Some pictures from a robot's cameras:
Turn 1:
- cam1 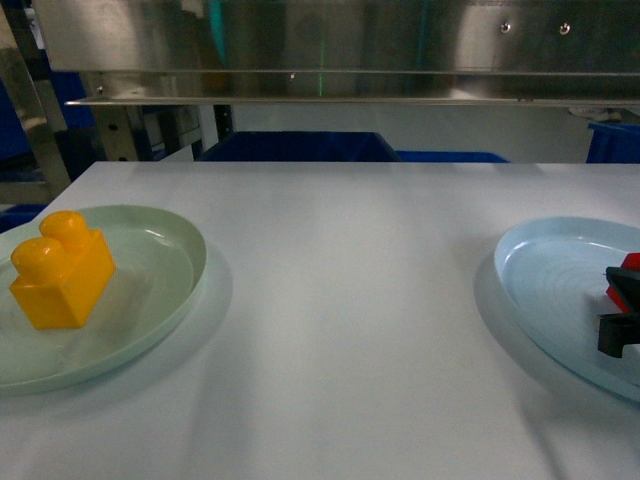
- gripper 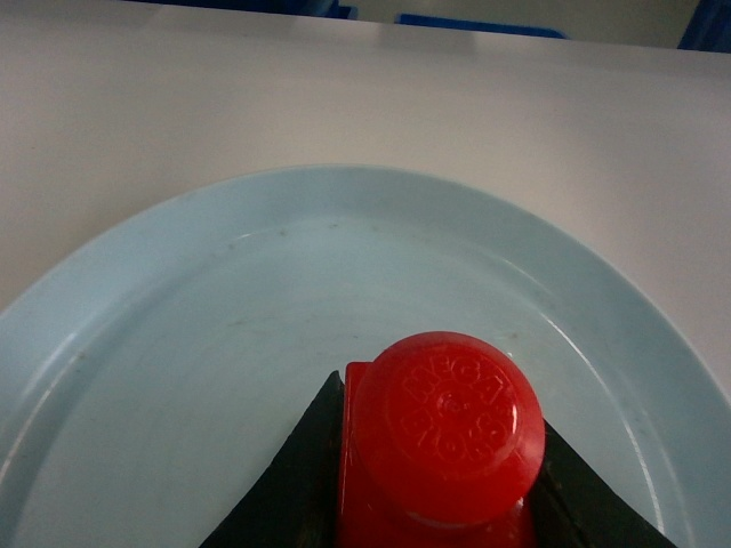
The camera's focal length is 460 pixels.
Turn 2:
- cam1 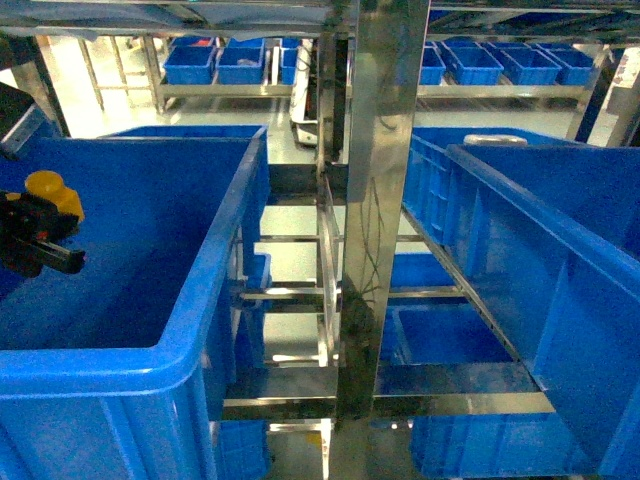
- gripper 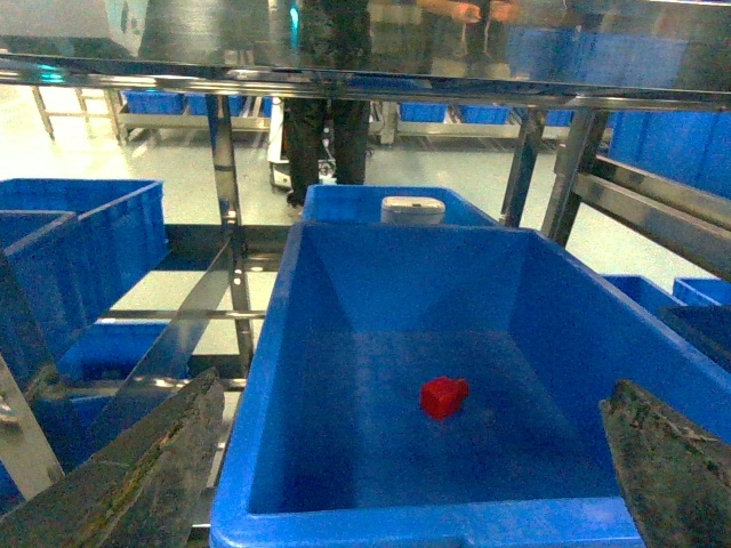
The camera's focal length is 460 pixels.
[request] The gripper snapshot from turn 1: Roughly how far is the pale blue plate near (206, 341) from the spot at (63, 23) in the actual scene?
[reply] 21.9 centimeters.
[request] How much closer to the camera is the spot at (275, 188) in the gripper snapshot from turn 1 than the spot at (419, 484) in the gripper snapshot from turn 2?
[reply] 30.9 centimeters.
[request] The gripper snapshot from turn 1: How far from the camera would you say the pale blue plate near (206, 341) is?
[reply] 12.5 centimeters.
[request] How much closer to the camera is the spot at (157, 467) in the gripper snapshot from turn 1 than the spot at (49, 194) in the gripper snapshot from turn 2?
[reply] 89.9 centimeters.
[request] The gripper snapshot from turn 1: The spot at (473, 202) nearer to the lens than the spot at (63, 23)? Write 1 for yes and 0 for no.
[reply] 1
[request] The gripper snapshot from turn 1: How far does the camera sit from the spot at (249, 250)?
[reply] 14.4 centimeters.
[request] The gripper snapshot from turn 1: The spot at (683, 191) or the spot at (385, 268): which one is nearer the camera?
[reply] The spot at (385, 268).
